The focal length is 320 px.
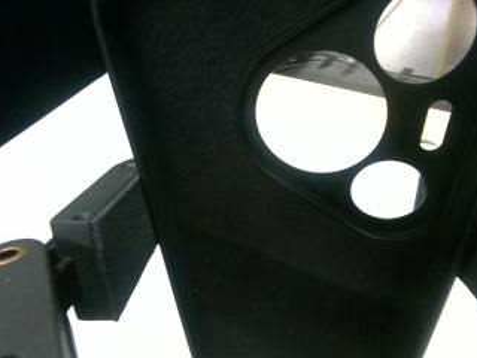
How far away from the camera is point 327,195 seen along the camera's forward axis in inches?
3.09

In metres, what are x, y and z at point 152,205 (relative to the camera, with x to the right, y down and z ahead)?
(-0.022, 0.007, 0.087)

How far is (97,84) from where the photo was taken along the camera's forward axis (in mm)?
618

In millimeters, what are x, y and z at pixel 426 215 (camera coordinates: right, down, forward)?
(46, 9, 75)

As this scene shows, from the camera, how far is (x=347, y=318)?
8.9 centimetres

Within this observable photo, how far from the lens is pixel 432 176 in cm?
7.1

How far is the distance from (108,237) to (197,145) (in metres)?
0.03

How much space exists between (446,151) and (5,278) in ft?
0.31

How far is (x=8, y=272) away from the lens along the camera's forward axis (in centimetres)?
6.8

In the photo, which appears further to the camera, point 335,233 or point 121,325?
point 121,325

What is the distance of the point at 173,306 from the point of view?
295 mm

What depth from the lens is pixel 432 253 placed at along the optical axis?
77 millimetres

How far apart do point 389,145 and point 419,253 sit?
3.0 cm

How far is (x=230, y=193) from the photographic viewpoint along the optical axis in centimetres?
8.2

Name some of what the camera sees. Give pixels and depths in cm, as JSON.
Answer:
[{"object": "phone case", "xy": [249, 224], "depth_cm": 8.4}]

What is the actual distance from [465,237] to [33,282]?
0.312 ft

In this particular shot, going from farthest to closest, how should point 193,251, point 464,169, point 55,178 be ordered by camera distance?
point 55,178 → point 193,251 → point 464,169

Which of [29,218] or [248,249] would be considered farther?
[29,218]
